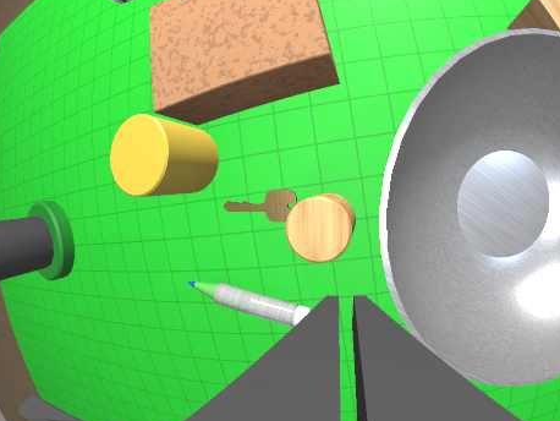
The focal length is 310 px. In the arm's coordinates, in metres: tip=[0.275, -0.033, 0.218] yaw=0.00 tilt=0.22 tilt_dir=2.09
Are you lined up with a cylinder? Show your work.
Cylinder: pixel (320, 228)
Where the gripper would land: (359, 236)
Error right in the image ≈ -0.019 m
Error up in the image ≈ 0.013 m
Image right, in the arm's axes = (cos(yaw), sin(yaw)) = (cos(0.00), sin(0.00)) = (1.000, 0.000)
Image up, in the arm's axes = (-sin(yaw), cos(yaw)) = (0.000, 1.000)
Move = error right · image right + error up · image up = -0.019 · (1.000, 0.000) + 0.013 · (0.000, 1.000) = (-0.019, 0.013) m
Target = tip + move = (0.275, -0.033) + (-0.019, 0.013) = (0.256, -0.020) m
Length of the move = √((-0.019)² + 0.013²) = 0.023 m
Lined up (within 0.02 m)? 0.023 ≥ 0.02, so no
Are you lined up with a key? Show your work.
Key: pixel (270, 206)
Where the gripper would land: (359, 236)
Error right in the image ≈ -0.063 m
Error up in the image ≈ 0.020 m
Image right, in the arm's axes = (cos(yaw), sin(yaw)) = (cos(0.00), sin(0.00)) = (1.000, 0.000)
Image up, in the arm's axes = (-sin(yaw), cos(yaw)) = (0.000, 1.000)
Move = error right · image right + error up · image up = -0.063 · (1.000, 0.000) + 0.020 · (0.000, 1.000) = (-0.063, 0.020) m
Target = tip + move = (0.275, -0.033) + (-0.063, 0.020) = (0.212, -0.013) m
Length of the move = √((-0.063)² + 0.020²) = 0.066 m
Lined up (within 0.02 m)? 0.066 ≥ 0.02, so no
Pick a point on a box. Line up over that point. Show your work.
Box: pixel (240, 40)
Where the gripper would land: (359, 236)
Error right in the image ≈ -0.067 m
Error up in the image ≈ 0.119 m
Image right, in the arm's axes = (cos(yaw), sin(yaw)) = (cos(0.00), sin(0.00)) = (1.000, 0.000)
Image up, in the arm's axes = (-sin(yaw), cos(yaw)) = (0.000, 1.000)
Move = error right · image right + error up · image up = -0.067 · (1.000, 0.000) + 0.119 · (0.000, 1.000) = (-0.067, 0.119) m
Target = tip + move = (0.275, -0.033) + (-0.067, 0.119) = (0.208, 0.086) m
Length of the move = √((-0.067)² + 0.119²) = 0.137 m
Lined up already (within 0.02 m)? 0.137 ≥ 0.02, so no
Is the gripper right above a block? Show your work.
Block: pixel (553, 12)
Where the gripper would land: (359, 236)
Error right in the image ≈ 0.129 m
Error up in the image ≈ 0.147 m
Image right, in the arm's axes = (cos(yaw), sin(yaw)) = (cos(0.00), sin(0.00)) = (1.000, 0.000)
Image up, in the arm's axes = (-sin(yaw), cos(yaw)) = (0.000, 1.000)
Move = error right · image right + error up · image up = 0.129 · (1.000, 0.000) + 0.147 · (0.000, 1.000) = (0.129, 0.147) m
Target = tip + move = (0.275, -0.033) + (0.129, 0.147) = (0.404, 0.114) m
Length of the move = √(0.129² + 0.147²) = 0.196 m
Lined up (within 0.02 m)? 0.196 ≥ 0.02, so no
